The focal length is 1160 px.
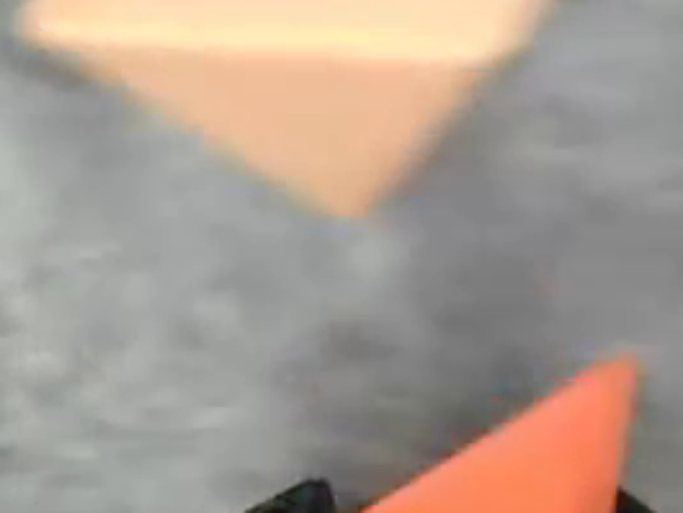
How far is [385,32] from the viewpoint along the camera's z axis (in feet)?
0.268

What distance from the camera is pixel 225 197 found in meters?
0.111

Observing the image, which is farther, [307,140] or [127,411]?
[127,411]

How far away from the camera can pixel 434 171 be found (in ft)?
0.360

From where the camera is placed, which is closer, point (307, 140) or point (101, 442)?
point (307, 140)

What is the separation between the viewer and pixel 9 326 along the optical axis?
0.381ft

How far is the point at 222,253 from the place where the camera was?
0.371 feet

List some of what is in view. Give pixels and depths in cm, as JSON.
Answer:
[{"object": "tan triangle", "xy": [297, 39], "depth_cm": 8.7}]

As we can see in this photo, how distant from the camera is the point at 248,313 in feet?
0.377

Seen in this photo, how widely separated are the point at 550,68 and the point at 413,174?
0.016 m

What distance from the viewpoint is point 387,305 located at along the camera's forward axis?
0.375 ft

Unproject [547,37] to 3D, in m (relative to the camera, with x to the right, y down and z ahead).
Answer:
(0.019, -0.020, 0.106)

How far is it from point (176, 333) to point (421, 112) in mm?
42

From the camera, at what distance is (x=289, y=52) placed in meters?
0.087

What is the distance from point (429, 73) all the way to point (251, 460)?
5.4 cm

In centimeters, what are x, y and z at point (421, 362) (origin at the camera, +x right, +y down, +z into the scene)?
(0.8, 1.1, 11.6)

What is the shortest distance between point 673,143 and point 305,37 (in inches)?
1.60
